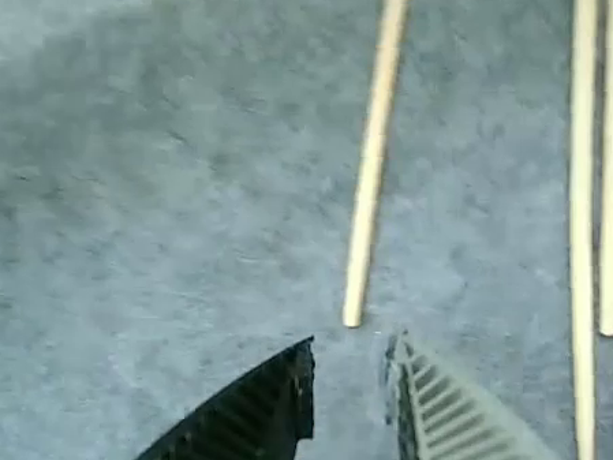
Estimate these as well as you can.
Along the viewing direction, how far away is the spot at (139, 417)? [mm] 192 millimeters.
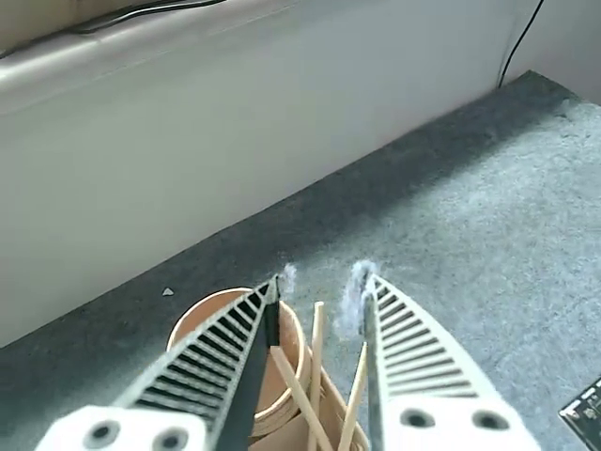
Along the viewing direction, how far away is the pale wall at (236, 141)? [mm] 462 millimeters.
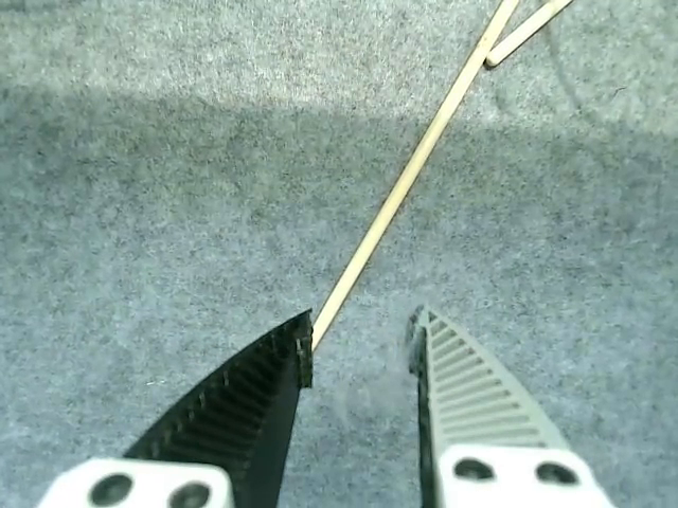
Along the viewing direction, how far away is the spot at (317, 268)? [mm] 188 millimeters.
